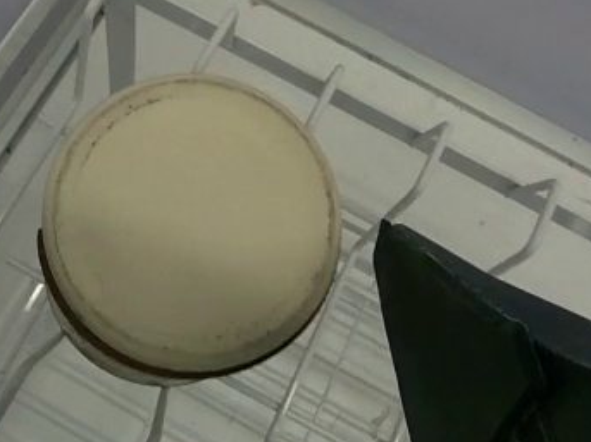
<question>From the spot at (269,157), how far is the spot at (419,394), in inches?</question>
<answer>2.2 in</answer>
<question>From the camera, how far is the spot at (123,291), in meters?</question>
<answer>0.134 m</answer>
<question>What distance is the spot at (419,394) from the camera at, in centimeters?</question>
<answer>12.8 cm</answer>
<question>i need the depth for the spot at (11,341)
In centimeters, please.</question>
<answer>40.9 cm</answer>
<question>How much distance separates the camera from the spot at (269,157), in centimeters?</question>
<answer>14.7 cm</answer>
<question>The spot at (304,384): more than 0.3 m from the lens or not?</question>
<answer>yes</answer>
